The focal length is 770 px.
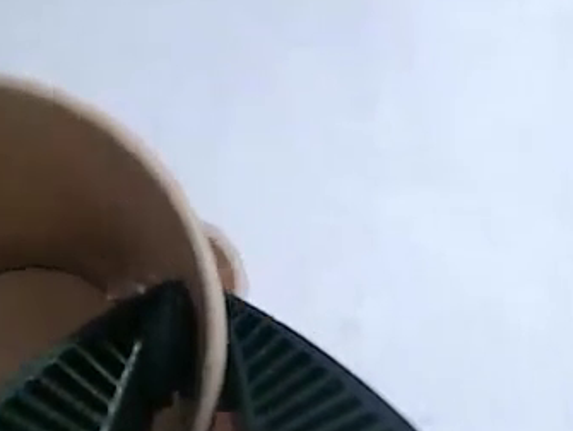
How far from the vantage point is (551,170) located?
34.0 cm

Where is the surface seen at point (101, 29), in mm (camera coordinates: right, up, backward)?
(-84, 84, -343)

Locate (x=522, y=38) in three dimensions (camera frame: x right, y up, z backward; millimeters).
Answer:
(104, 79, -355)

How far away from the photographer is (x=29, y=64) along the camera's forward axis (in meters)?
0.335

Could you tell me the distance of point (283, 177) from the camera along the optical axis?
1.080 feet

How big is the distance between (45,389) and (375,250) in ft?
0.768

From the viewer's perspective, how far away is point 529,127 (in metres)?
0.344

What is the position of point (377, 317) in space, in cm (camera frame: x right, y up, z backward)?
(3.5, -4.0, -31.6)

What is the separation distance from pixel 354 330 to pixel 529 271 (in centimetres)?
7.5

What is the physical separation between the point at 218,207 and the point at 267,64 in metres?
0.071

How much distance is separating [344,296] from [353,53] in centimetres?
10.9

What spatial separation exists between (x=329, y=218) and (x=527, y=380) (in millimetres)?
97

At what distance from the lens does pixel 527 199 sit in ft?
1.100

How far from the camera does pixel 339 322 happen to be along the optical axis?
1.031ft

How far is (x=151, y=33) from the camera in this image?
34.4cm

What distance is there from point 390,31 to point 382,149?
57 millimetres

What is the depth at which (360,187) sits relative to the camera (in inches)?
13.02

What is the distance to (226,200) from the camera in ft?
1.062
